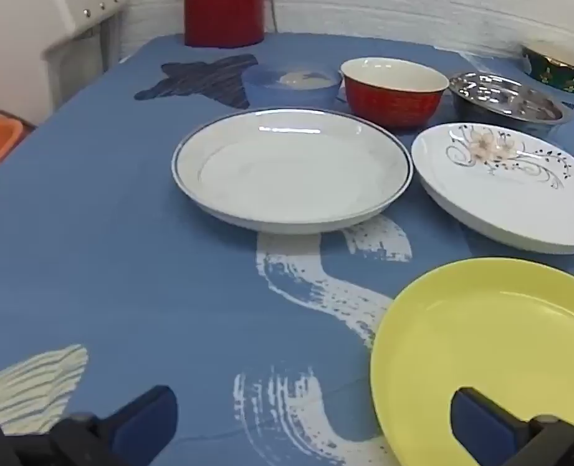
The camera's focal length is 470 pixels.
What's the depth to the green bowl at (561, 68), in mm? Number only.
640

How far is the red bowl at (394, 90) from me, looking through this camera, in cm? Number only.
40.0

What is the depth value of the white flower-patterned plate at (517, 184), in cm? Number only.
37.2

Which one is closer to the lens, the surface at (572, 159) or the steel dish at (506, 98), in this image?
surface at (572, 159)

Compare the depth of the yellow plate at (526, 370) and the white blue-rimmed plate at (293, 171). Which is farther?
white blue-rimmed plate

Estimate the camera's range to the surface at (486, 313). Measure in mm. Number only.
253

